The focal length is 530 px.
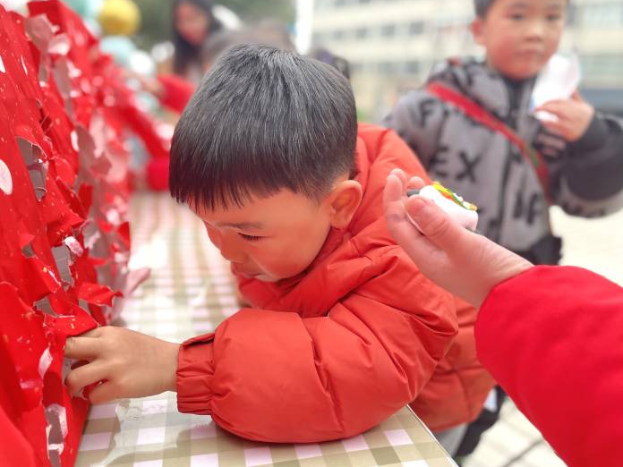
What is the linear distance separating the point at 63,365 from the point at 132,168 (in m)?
1.09

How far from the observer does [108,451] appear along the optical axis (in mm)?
427

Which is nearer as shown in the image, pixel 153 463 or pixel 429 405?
pixel 153 463

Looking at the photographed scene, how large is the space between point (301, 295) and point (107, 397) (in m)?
0.20

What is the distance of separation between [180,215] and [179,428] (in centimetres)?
79

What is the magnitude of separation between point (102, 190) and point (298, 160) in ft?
1.02

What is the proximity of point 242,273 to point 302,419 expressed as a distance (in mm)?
204

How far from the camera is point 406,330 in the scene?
0.46 metres

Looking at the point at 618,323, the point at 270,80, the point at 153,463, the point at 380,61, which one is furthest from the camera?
the point at 380,61

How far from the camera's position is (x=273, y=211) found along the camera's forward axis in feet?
1.55

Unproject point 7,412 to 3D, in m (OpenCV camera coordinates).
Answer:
(-0.19, 0.11, 0.33)

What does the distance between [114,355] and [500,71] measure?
0.76 metres

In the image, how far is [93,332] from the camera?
0.44 metres

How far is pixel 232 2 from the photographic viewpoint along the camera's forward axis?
3387mm

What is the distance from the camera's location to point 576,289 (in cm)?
36

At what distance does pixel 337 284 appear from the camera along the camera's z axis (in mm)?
503

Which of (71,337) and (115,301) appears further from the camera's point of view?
(115,301)

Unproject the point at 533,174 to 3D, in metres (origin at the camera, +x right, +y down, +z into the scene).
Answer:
(0.36, -0.10, 0.88)

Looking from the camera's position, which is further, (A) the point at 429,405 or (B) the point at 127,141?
(B) the point at 127,141

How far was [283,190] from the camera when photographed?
1.54 feet

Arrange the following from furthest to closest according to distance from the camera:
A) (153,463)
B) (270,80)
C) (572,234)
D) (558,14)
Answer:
(572,234) > (558,14) > (270,80) > (153,463)

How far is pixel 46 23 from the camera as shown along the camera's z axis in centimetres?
58

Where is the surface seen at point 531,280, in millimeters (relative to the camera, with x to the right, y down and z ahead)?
(153, 33, 372)
